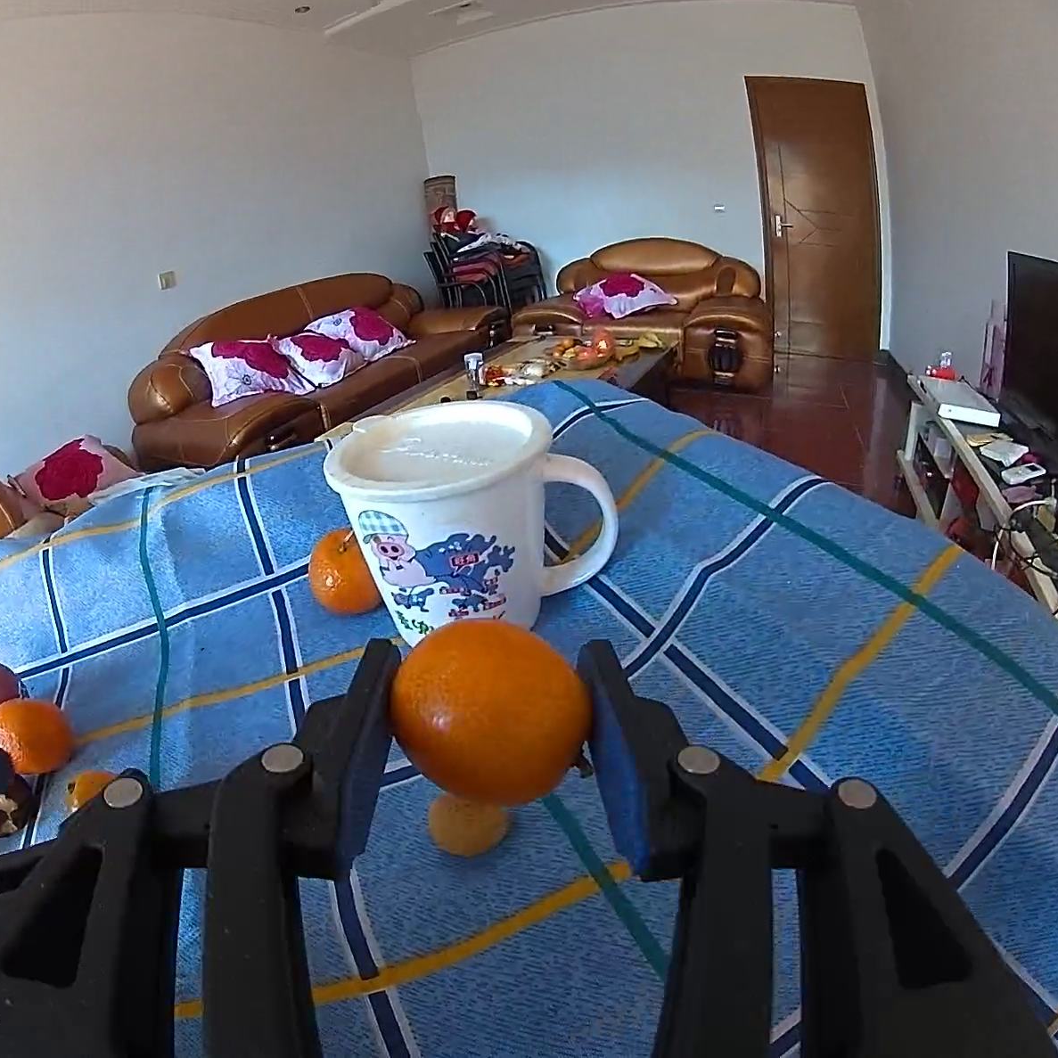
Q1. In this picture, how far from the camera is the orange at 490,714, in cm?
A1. It's 8.9 cm away.

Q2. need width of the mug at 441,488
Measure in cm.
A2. Around 10.1 cm across.

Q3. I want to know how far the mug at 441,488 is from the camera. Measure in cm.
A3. About 19.7 cm from the camera.

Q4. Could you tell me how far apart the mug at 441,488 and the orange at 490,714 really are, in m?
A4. Straight line: 0.117 m.

